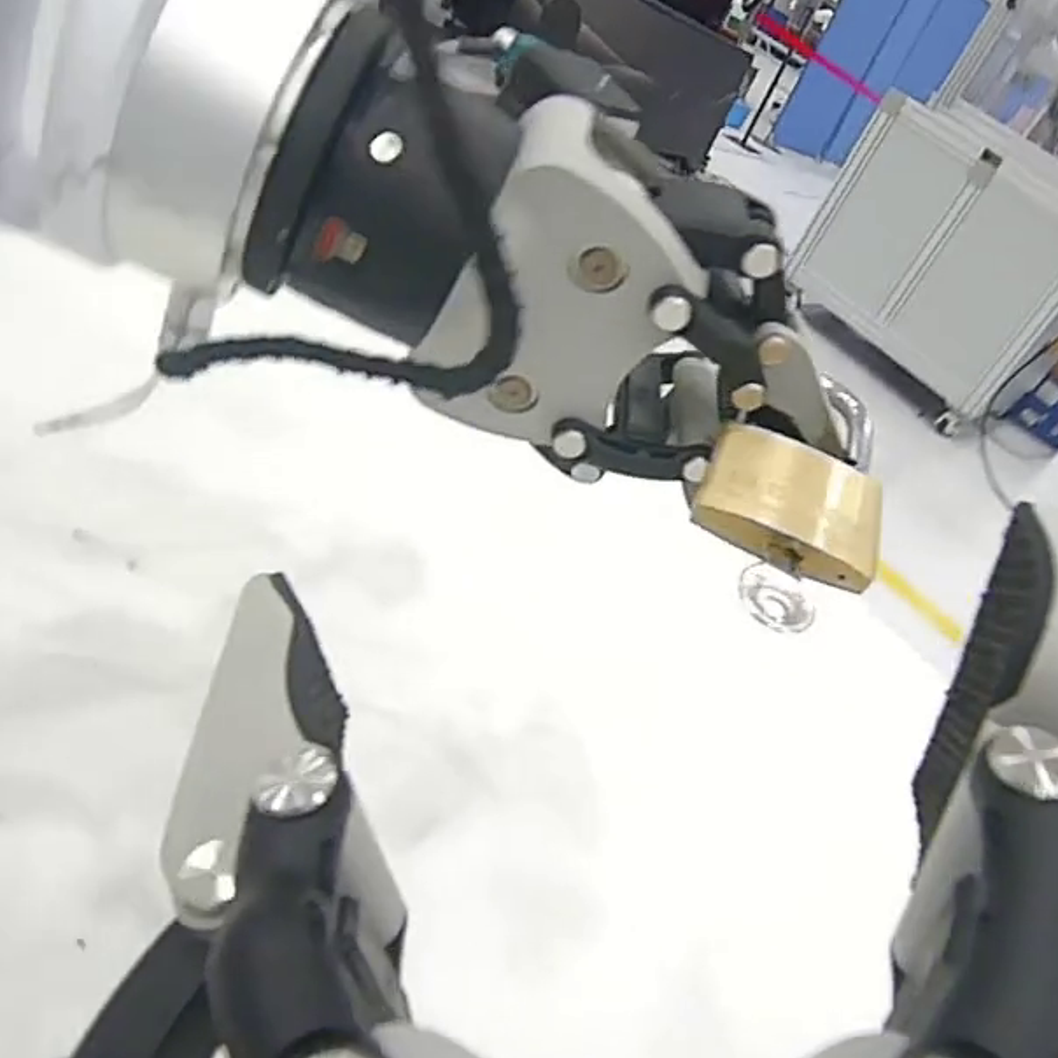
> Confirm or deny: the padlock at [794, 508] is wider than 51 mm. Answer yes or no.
No
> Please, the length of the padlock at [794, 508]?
4.5 cm
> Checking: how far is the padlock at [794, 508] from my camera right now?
19.7 cm
